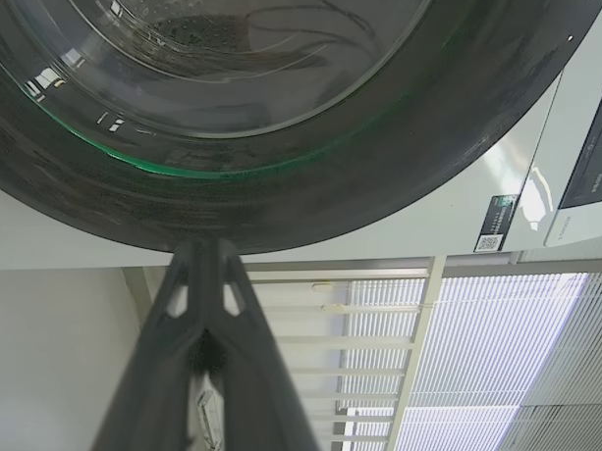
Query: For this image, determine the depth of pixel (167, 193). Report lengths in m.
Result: 0.399
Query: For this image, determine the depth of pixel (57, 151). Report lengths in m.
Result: 0.356
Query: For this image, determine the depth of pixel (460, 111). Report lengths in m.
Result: 0.371
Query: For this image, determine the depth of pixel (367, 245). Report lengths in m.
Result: 0.457
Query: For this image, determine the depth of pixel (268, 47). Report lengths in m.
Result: 0.393
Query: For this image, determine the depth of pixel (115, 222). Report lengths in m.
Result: 0.379
